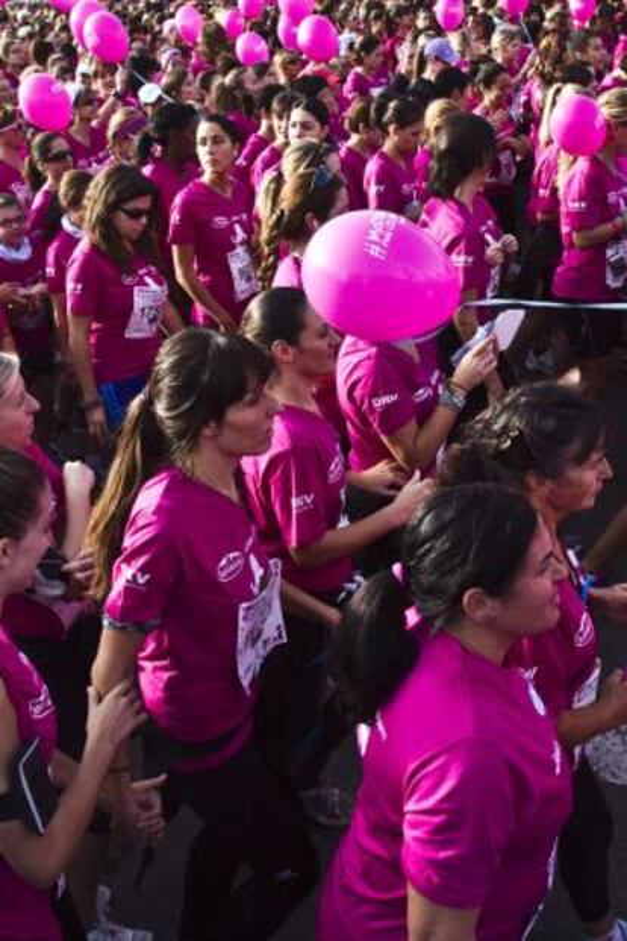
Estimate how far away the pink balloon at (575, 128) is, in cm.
516.8
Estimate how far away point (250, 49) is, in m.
9.84
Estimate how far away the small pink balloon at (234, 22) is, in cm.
1148.4
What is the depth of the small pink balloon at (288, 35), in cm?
1048.4
